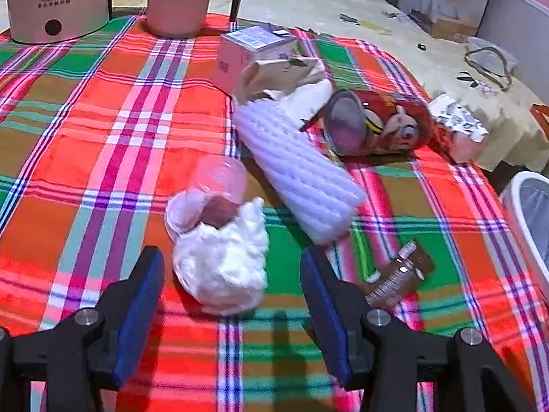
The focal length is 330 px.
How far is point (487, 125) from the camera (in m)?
0.631
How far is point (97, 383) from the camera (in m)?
0.061
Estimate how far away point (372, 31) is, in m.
0.821
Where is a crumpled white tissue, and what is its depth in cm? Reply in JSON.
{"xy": [222, 263], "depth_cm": 13.1}
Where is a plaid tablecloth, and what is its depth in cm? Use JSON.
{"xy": [32, 142], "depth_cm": 20.6}
